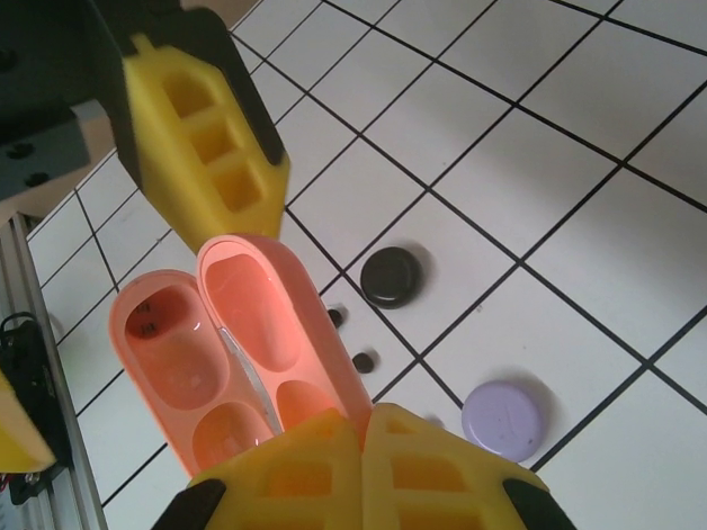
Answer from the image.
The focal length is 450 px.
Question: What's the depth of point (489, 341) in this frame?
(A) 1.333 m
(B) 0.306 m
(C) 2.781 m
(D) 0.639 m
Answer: B

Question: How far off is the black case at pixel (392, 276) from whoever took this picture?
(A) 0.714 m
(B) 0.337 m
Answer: B

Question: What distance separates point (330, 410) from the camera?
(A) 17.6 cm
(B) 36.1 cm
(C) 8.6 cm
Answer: C

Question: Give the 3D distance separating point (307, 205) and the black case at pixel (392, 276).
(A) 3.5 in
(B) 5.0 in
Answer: B

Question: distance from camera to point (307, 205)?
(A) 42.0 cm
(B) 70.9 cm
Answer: A

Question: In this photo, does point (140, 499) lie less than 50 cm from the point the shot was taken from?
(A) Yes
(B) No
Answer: A

